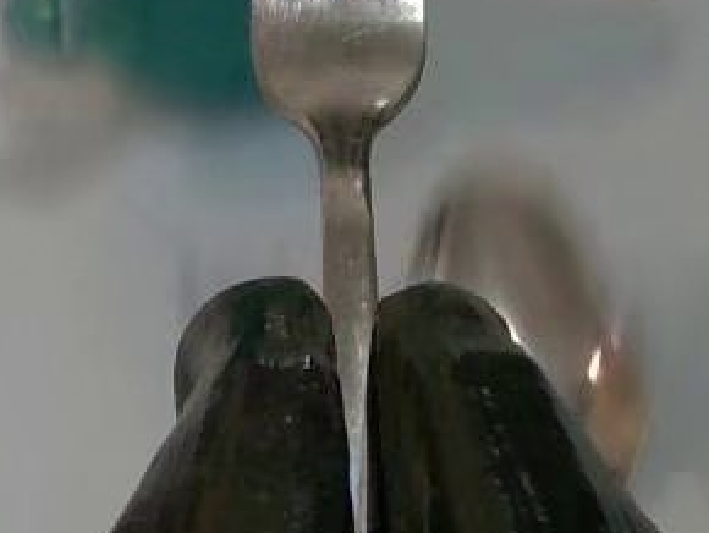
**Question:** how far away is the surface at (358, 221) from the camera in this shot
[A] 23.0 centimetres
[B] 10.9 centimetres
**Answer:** [B] 10.9 centimetres

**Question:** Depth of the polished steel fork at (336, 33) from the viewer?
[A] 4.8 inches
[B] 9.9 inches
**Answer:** [A] 4.8 inches

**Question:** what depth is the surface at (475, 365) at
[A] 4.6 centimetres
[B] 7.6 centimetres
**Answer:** [B] 7.6 centimetres

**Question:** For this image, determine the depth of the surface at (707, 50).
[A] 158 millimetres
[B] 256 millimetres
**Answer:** [B] 256 millimetres

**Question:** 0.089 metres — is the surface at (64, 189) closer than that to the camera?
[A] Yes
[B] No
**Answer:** [B] No

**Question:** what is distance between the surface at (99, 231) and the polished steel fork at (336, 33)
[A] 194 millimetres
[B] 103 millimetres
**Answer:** [B] 103 millimetres

